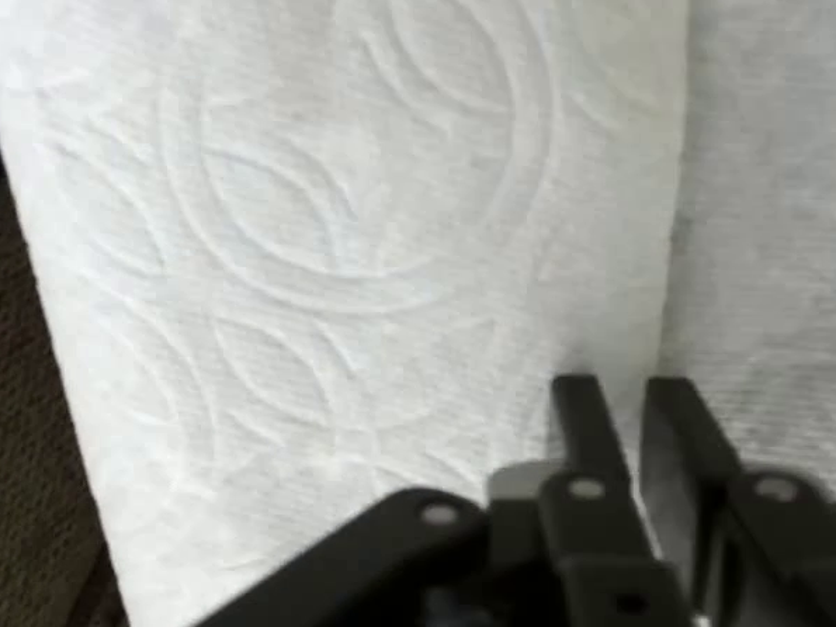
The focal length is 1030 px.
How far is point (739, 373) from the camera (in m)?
0.20
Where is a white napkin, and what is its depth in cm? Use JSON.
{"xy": [329, 30], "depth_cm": 15.3}
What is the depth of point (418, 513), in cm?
11.8
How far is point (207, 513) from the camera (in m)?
0.19
